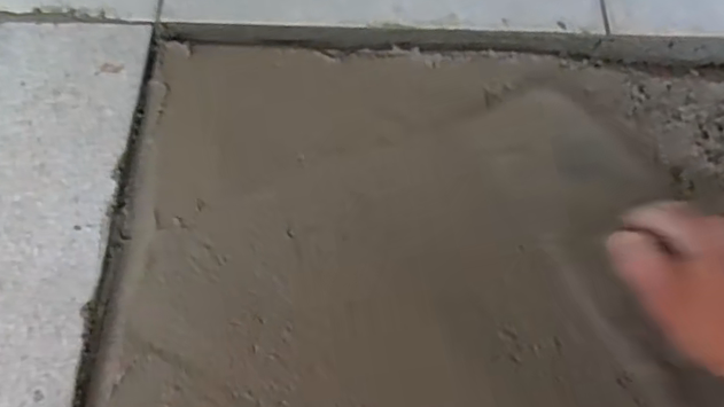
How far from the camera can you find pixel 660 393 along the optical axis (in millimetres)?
466

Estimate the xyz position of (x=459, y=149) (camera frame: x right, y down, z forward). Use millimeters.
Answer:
(76, -44, 534)

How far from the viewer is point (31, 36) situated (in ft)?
1.820

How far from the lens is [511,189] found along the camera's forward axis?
526 millimetres

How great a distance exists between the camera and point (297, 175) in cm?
52.1

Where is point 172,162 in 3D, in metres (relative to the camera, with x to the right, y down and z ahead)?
(-0.157, -0.034, 0.520)

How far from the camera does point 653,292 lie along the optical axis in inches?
16.65

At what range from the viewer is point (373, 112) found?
545 mm

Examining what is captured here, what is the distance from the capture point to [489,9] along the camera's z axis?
0.595m

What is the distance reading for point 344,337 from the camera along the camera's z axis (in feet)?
1.552

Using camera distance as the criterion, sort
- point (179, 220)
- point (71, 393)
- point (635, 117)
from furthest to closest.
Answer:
point (635, 117) > point (179, 220) > point (71, 393)

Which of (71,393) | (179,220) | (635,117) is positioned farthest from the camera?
(635,117)

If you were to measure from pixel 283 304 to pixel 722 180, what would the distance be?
1.145 feet

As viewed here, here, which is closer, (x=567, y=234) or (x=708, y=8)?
(x=567, y=234)

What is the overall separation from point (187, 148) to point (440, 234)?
21.5cm

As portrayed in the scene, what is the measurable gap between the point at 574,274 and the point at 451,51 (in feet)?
0.691

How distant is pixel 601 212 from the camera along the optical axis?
20.24 inches

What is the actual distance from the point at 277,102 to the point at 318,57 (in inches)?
2.30

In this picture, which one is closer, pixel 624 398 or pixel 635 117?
pixel 624 398

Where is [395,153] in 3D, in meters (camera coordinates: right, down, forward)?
(0.025, -0.042, 0.531)

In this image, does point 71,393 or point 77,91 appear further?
point 77,91

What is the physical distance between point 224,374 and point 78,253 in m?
0.145

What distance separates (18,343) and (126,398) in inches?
3.53
